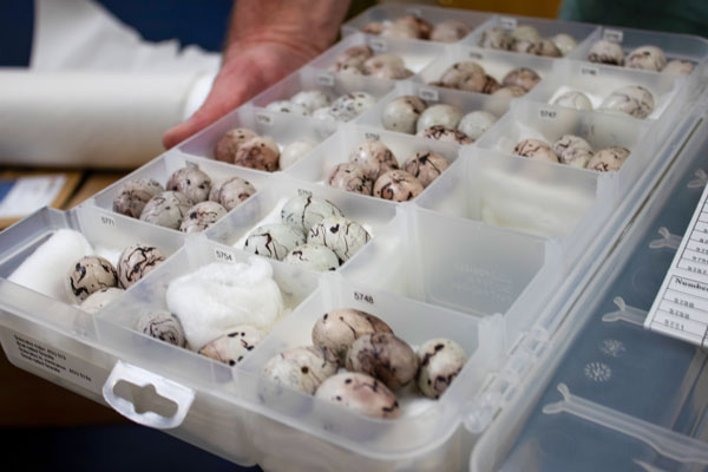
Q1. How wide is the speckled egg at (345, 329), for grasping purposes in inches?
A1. 0.6 inches

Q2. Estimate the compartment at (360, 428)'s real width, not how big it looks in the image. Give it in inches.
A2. 2.4 inches

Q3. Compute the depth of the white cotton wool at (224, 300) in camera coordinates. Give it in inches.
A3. 11.9 inches

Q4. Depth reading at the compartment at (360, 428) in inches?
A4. 10.3 inches

